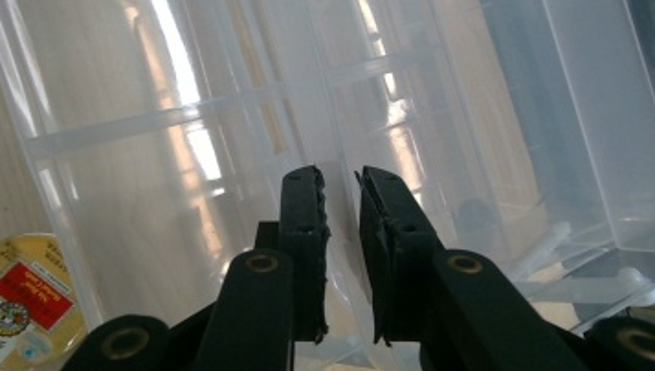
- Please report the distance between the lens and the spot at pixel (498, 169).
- roughly 36.4 centimeters
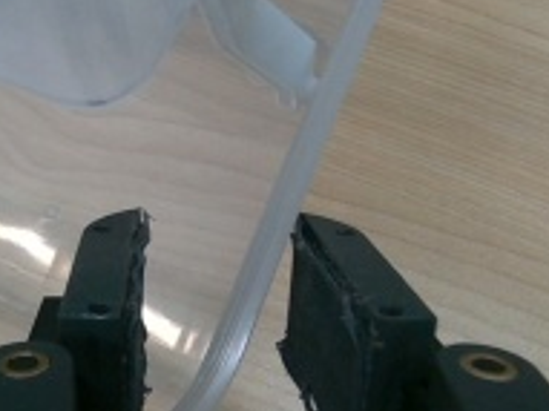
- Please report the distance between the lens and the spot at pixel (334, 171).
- roughly 21.9 centimeters
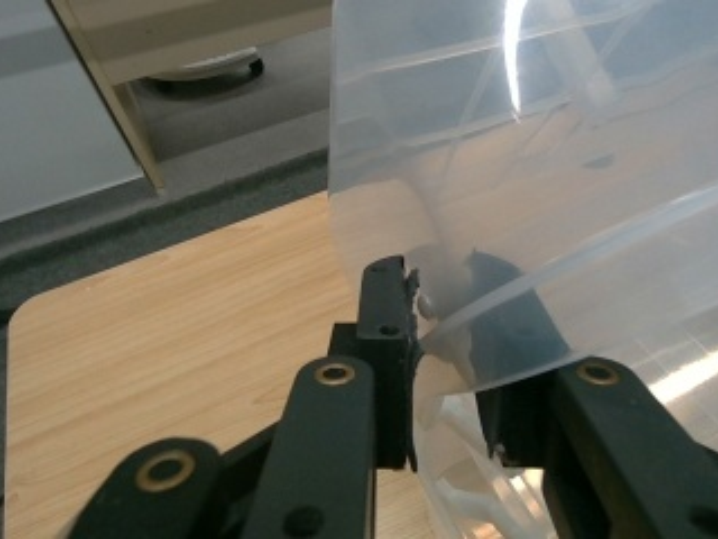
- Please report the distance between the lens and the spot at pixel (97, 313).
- roughly 40.4 centimeters
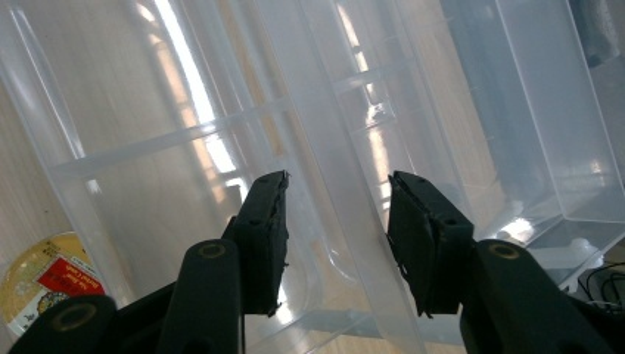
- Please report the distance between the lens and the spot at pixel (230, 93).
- roughly 26.6 centimeters
